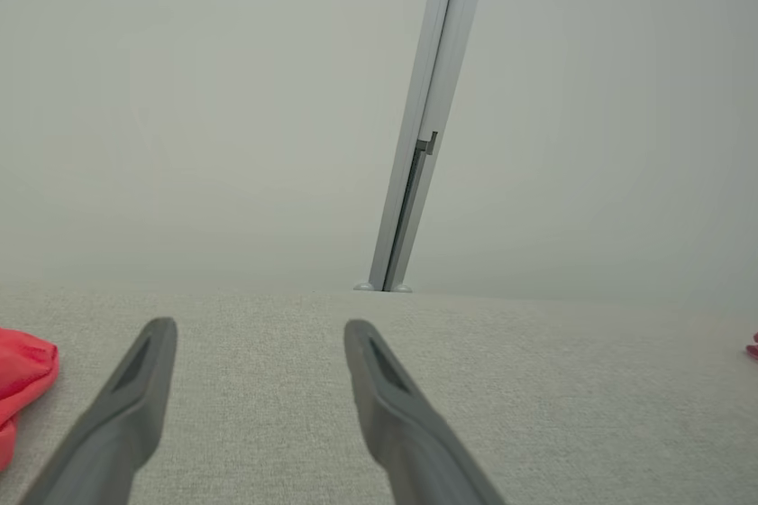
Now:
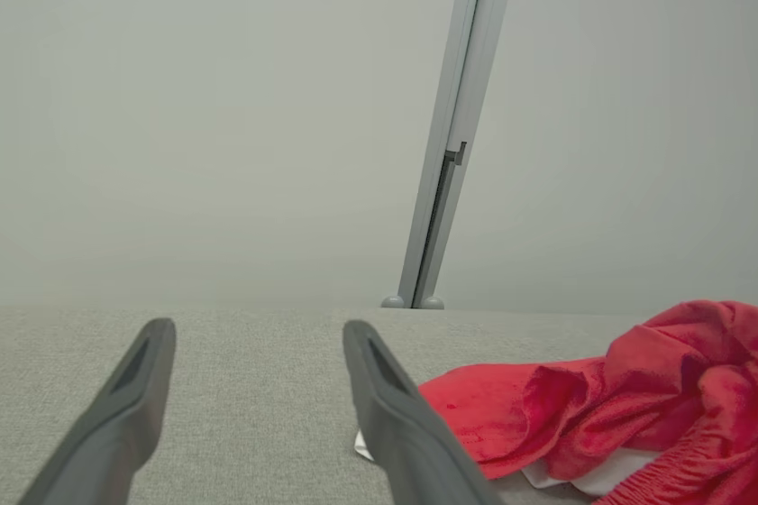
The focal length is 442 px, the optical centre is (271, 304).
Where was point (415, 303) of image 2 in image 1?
[385, 287]
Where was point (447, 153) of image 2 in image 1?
[418, 143]
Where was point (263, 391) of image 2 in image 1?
[234, 366]
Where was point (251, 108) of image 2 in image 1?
[225, 90]
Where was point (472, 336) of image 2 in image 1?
[439, 317]
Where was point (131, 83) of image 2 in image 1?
[102, 59]
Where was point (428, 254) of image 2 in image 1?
[399, 242]
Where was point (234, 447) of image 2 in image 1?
[204, 419]
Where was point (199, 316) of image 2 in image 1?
[170, 295]
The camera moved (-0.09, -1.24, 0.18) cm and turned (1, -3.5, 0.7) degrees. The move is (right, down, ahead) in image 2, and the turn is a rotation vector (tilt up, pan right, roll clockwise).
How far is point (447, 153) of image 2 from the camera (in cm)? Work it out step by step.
Same point in image 1: (418, 143)
Lens distortion: small
Without the rotation = (418, 143) rotated by (-1, 3.5, -0.7) degrees = (446, 146)
Parallax in y = 146 − 153 = -7 px, too small to triangulate
Depth ≈ 68.1 cm
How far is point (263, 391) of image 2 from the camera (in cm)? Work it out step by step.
Same point in image 1: (234, 366)
Lens distortion: small
Without the rotation = (234, 366) rotated by (-1, 3.5, -0.7) degrees = (262, 374)
Parallax in y = 374 − 391 = -17 px
Pixels from centre = 374 − 304 = 70 px
Depth = (focal length × move down − pixels from centre × move ahead) ÷ parallax = (442 × (-1.24) − 70 × 0.18) ÷ (-17) = (-548.08 − 12.6) ÷ (-17) = -560.68 ÷ (-17) = 33.0 cm
